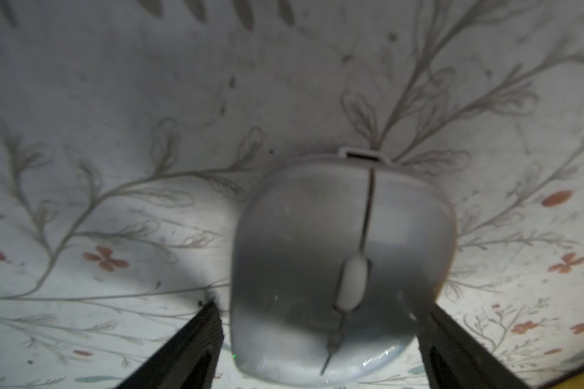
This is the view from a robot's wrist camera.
Tell me whether the hand should shift up or down, as the wrist camera sees it, to point at the flower sticker near (107, 263). up
How far do I need to slide sideways to line up with the flower sticker near (107, 263) (cm)? Use signs: + is right. -7.1
